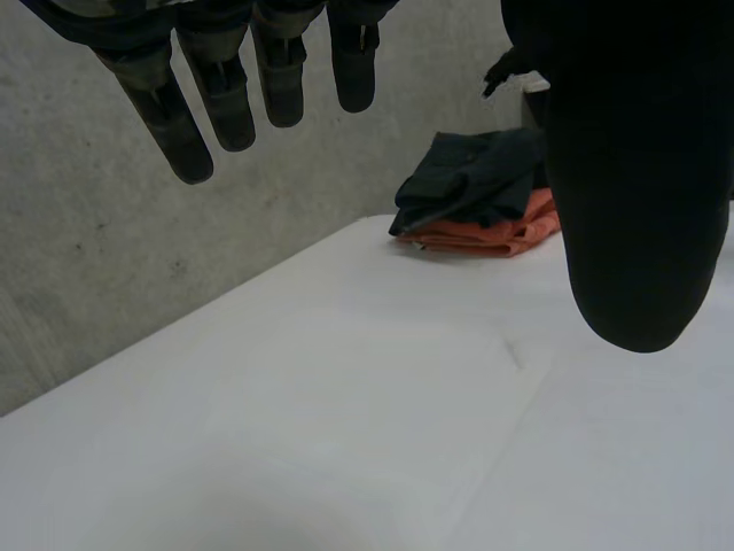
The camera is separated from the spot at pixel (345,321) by 531 mm.
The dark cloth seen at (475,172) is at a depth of 555 mm.
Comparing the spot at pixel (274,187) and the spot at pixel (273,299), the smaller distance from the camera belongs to the spot at pixel (273,299).
